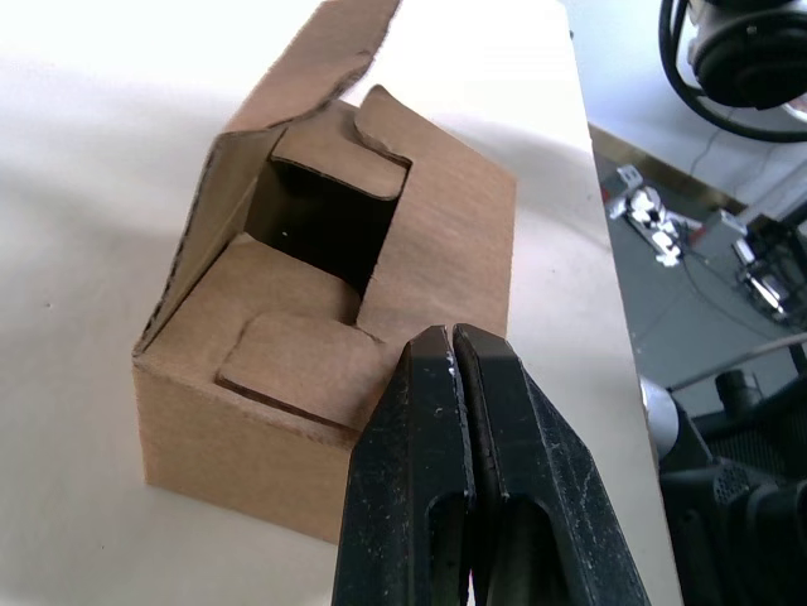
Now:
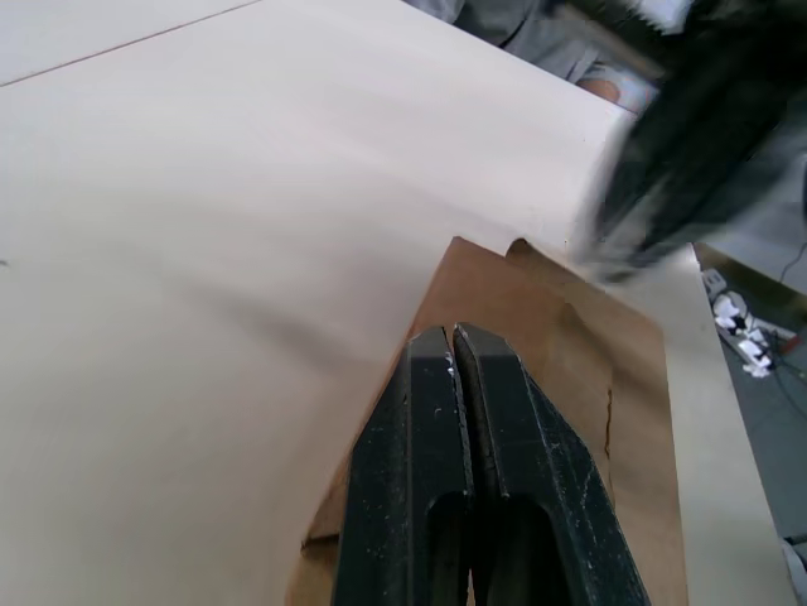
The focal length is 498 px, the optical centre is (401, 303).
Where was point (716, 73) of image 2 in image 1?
out of view
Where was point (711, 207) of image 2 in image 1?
moved
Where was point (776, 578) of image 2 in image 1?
[627, 402]
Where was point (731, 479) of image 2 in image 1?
[601, 327]
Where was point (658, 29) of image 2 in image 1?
out of view
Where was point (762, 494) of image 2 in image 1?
[627, 338]
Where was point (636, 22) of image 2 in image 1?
out of view
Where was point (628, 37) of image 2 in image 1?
out of view
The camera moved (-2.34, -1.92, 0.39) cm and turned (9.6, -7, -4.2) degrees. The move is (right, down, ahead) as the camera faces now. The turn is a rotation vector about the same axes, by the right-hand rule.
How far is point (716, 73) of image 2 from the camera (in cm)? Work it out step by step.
Match in image 1: out of view, so can't triangulate
Estimated depth: about 10.4 cm
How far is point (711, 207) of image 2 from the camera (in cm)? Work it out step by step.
Match in image 1: it moved, so can't triangulate
Estimated depth: about 9.5 cm
